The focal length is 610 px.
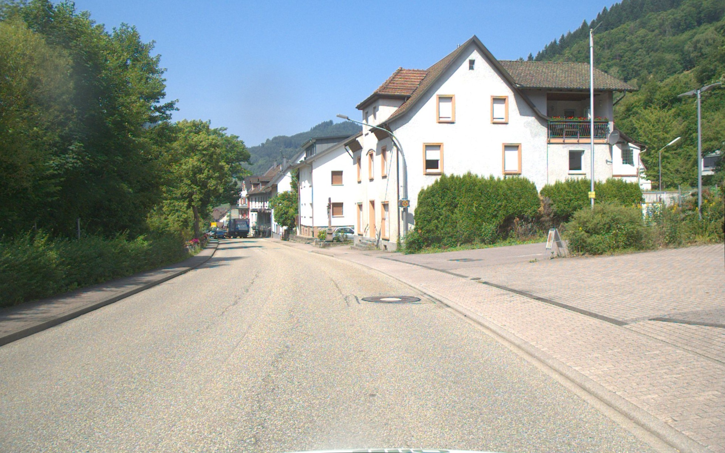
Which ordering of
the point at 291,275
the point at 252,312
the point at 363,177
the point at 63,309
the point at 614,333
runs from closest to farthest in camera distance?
the point at 614,333 < the point at 252,312 < the point at 63,309 < the point at 291,275 < the point at 363,177

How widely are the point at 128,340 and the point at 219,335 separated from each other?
1292 millimetres

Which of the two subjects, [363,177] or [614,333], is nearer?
[614,333]

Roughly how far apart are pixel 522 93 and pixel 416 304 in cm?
2738

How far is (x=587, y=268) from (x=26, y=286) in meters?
13.0

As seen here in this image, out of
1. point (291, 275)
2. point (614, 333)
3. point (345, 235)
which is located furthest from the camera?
point (345, 235)

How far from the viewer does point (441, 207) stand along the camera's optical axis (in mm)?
30873

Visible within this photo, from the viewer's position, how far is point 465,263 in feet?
68.4

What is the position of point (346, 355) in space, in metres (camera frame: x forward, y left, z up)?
(7.24, 0.27, -1.50)

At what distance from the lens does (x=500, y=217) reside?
31.3 metres

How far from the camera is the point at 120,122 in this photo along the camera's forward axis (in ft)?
73.6

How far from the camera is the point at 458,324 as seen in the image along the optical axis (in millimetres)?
9517

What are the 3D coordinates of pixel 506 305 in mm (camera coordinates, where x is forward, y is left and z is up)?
(11092, -2512, -1429)

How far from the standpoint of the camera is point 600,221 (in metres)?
19.3

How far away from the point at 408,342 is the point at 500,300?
4.14m

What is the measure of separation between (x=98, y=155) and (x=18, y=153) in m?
6.89

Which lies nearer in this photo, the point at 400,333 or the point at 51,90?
the point at 400,333

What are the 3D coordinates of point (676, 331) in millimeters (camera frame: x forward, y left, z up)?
(7481, -3783, -1272)

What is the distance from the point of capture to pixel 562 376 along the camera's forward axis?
21.1ft

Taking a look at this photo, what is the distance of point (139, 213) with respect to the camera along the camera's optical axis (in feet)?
90.4

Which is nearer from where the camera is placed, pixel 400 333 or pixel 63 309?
pixel 400 333

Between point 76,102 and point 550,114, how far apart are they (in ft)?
98.5

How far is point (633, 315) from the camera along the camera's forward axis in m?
8.86
